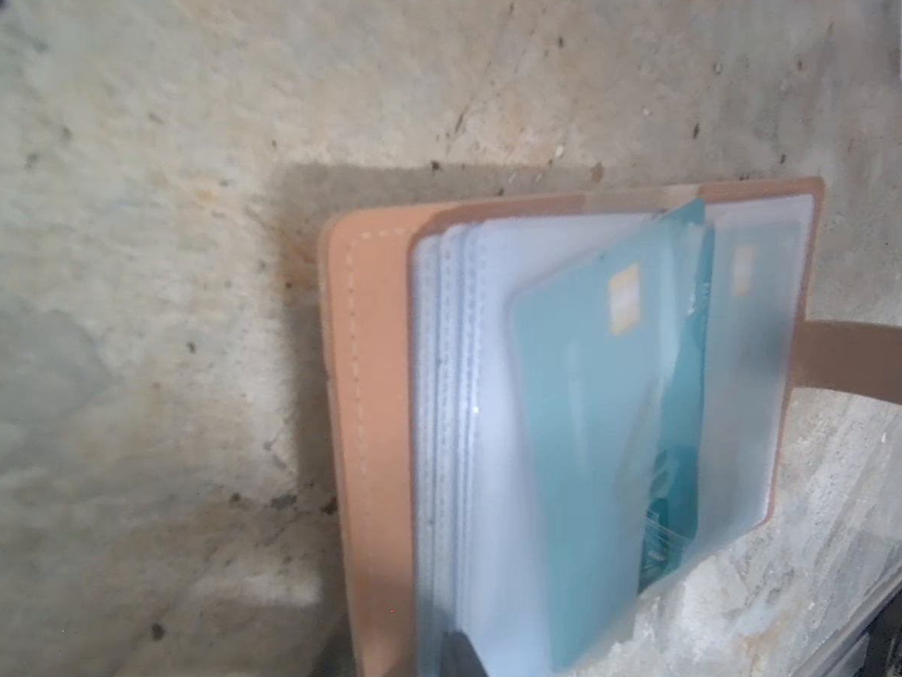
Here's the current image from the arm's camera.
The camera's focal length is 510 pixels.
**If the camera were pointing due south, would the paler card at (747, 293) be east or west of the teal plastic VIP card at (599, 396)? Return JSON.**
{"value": "west"}

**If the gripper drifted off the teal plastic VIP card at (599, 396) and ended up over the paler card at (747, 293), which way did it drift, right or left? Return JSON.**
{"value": "right"}

